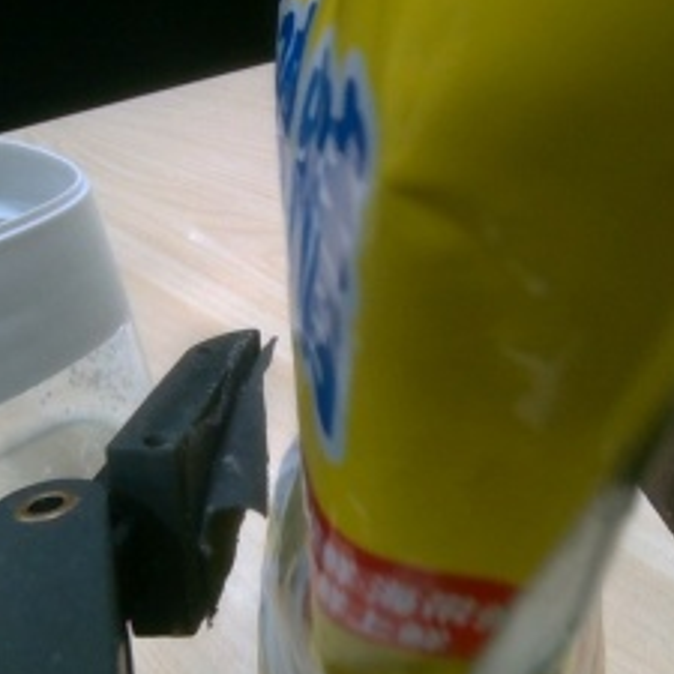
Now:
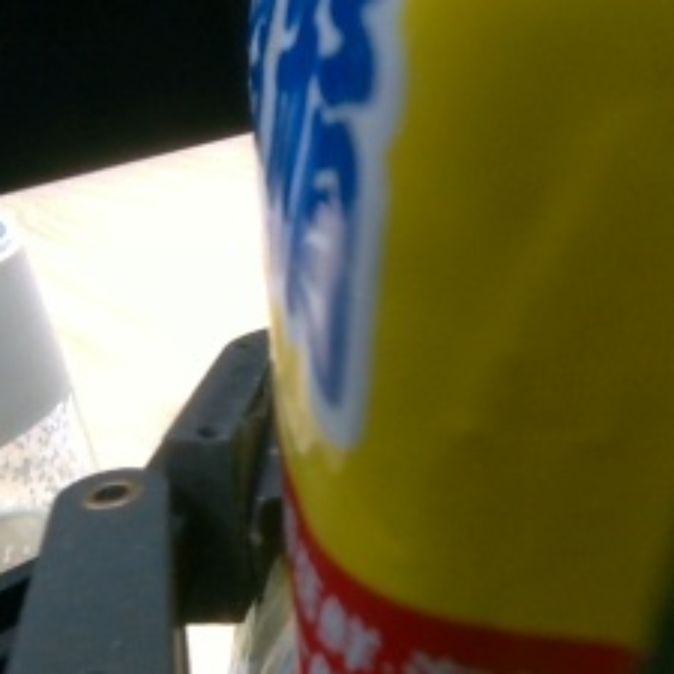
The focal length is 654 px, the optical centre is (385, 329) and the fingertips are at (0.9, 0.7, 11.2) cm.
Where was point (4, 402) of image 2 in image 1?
[80, 323]
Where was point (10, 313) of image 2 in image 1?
[84, 248]
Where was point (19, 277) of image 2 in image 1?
[90, 218]
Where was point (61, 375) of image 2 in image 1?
[123, 302]
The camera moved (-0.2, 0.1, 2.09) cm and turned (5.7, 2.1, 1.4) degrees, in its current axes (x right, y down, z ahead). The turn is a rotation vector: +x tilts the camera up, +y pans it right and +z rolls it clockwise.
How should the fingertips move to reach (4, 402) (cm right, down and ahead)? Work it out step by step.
Same point in image 1: (80, 323)
Lens distortion: small
Corrected for the turn = (80, 323) rotated by (-5.7, -2.1, -1.4) degrees = (50, 397)
Parallax in x = 50 - 4 = 46 px
Pixels from centre = 50 - 385 = -335 px
Depth = (focal length * move right - pixels from centre * move ahead) / parallax = (654 * (-0.2) - (-335) * 2.09) / 46 = (-130.8 - (-700.15)) / 46 = 569.35 / 46 = 12.4 cm
Right of the camera = (x - centre x) * depth / focal length = (4 - 385) * 12.4 / 654 = -7.2 cm
Down from the camera = (y - centre y) * depth / focal length = (402 - 329) * 12.4 / 654 = 1.4 cm
Offset = (right, down, depth) - fingertips = (-7.2, 1.4, 12.4) - (0.9, 0.7, 11.2) = (-8.1, 0.7, 1.2) cm
Between the fingers? no
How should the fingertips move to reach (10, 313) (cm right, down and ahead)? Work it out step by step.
Same point in image 1: (84, 248)
Lens distortion: small
Corrected for the turn = (84, 248) rotated by (-5.7, -2.1, -1.4) degrees = (55, 320)
Parallax in x = 55 - 10 = 45 px
Pixels from centre = 55 - 385 = -330 px
Depth = (focal length * move right - pixels from centre * move ahead) / parallax = (654 * (-0.2) - (-330) * 2.09) / 45 = (-130.8 - (-689.7)) / 45 = 558.9 / 45 = 12.4 cm
Right of the camera = (x - centre x) * depth / focal length = (10 - 385) * 12.4 / 654 = -7.1 cm
Down from the camera = (y - centre y) * depth / focal length = (313 - 329) * 12.4 / 654 = -0.3 cm
Offset = (right, down, depth) - fingertips = (-7.1, -0.3, 12.4) - (0.9, 0.7, 11.2) = (-8.0, -1.0, 1.2) cm
Between the fingers? no
